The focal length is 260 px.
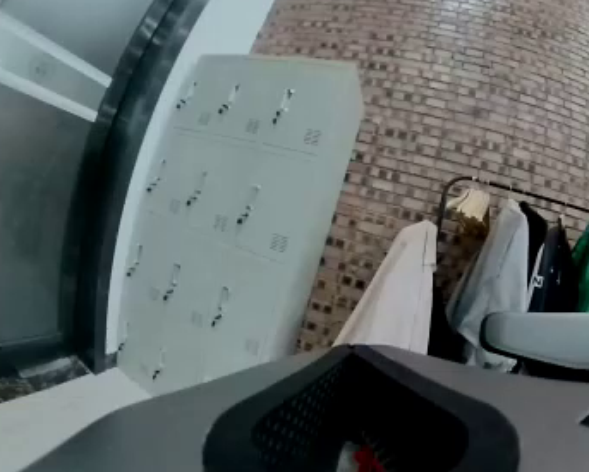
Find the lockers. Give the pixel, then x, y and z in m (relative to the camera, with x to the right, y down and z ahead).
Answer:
[248,217], at (-0.194, -0.077, 1.091)

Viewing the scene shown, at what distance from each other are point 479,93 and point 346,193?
3.287 feet

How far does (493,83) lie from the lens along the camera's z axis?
3.517ft

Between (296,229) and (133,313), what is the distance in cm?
102.6

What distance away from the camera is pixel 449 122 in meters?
1.173

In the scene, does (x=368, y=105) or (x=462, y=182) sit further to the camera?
(x=368, y=105)

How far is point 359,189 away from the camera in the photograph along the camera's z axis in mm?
1346

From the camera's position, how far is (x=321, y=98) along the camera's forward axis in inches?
39.39

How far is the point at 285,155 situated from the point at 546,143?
4.756 feet

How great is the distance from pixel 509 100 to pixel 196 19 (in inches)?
73.12

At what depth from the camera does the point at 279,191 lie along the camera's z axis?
1.046 meters

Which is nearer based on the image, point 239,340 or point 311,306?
point 239,340

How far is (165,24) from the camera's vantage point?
1.145 metres

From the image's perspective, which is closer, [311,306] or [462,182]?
[462,182]

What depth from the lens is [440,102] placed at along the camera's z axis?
3.906 feet

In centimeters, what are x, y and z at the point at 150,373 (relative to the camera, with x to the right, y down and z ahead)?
(-79.0, 72.8, 128.3)

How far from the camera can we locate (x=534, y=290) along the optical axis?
65.3 centimetres

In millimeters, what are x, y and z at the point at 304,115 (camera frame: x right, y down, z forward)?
(29, -503, 1023)
